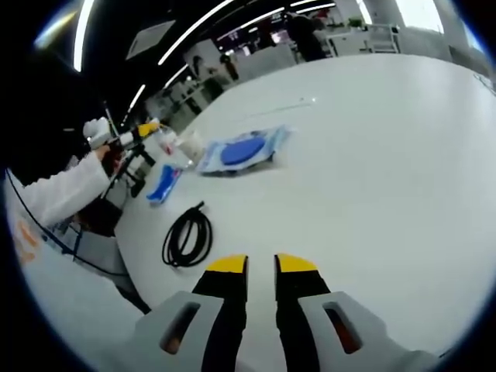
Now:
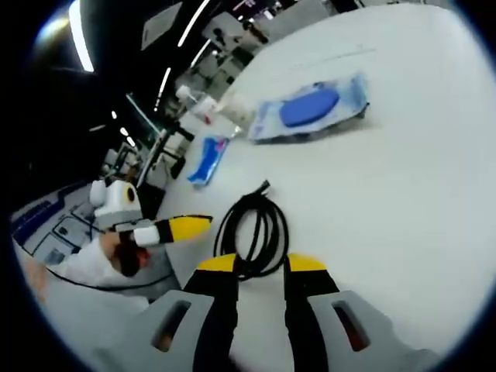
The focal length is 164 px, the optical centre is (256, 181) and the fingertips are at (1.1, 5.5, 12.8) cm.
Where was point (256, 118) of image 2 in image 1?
[204, 155]
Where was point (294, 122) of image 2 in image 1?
[229, 161]
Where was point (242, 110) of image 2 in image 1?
[196, 147]
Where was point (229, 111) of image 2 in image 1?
[186, 146]
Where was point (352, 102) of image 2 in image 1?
[268, 150]
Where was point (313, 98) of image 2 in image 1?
[246, 144]
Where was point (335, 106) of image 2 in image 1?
[258, 151]
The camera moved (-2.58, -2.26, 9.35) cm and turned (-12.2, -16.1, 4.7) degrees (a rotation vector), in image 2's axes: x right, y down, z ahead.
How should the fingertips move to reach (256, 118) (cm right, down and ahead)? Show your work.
Match in image 1: (204, 155)
Lens distortion: small
Corrected for the turn = (204, 155) rotated by (12.2, 16.1, -4.7) degrees = (247, 122)
Parallax in x = 247 − 256 = -9 px, too small to triangulate
Estimated depth ≈ 29.6 cm
Right of the camera ≈ 0.0 cm
Down from the camera ≈ -12.1 cm
From the fingertips = (right, down, depth) − fingertips = (0.0, -12.1, 29.6) − (1.1, 5.5, 12.8) = (-1.1, -17.6, 16.8) cm
If I closed now, would that point be between the fingertips? no
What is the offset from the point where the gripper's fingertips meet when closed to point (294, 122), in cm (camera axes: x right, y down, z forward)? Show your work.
Match in image 1: (229, 161)
Lens distortion: too large to triangulate
Estimated depth ≈ 22.7 cm
Right of the camera ≈ 5.6 cm
Down from the camera ≈ -8.8 cm
From the fingertips = (right, down, depth) − fingertips = (5.6, -8.8, 22.7) − (1.1, 5.5, 12.8) = (4.5, -14.3, 9.9) cm
If I closed now, would that point be between the fingertips? no
